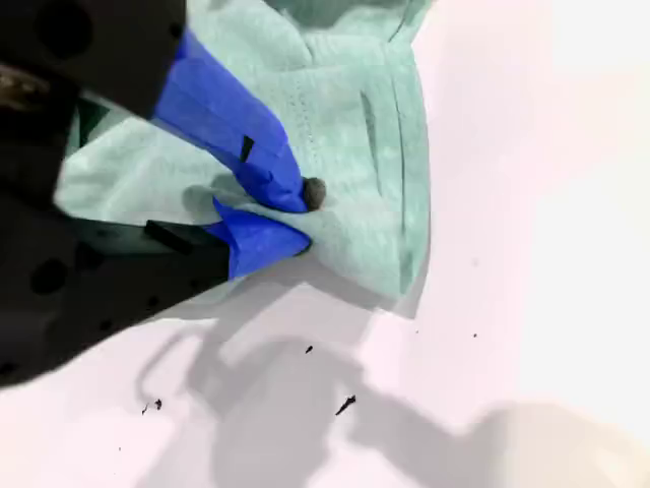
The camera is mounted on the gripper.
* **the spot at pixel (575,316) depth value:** 5 in
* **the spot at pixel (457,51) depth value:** 6 in
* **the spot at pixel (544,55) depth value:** 5 in
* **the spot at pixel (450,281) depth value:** 5 in
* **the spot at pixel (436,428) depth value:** 5 in
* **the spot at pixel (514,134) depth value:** 5 in
